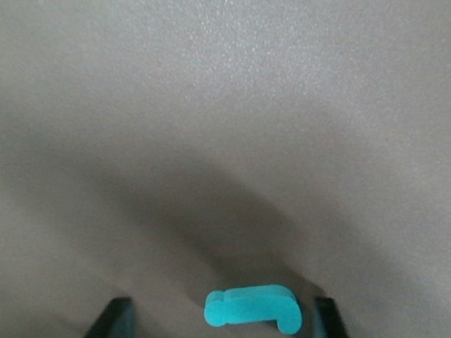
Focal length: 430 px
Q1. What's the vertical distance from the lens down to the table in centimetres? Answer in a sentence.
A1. The lens's height over the table is 14.5 cm.

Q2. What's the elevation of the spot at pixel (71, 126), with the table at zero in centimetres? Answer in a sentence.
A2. Relative to the table, the height of the spot at pixel (71, 126) is 0.0 cm.

